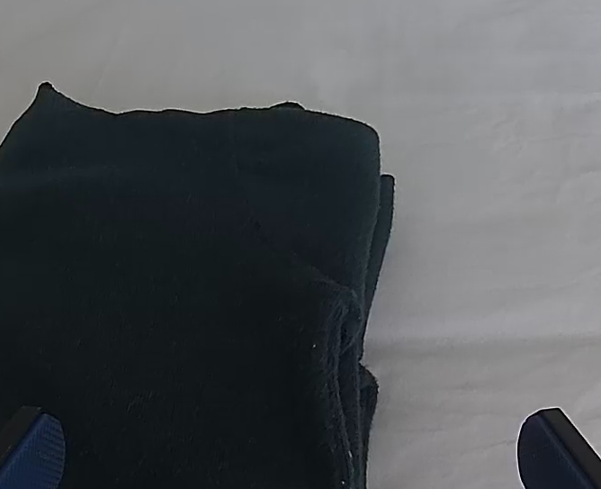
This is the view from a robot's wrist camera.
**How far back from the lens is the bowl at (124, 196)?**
I can't answer that: there isn't a bowl in the photo.

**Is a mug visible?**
No.

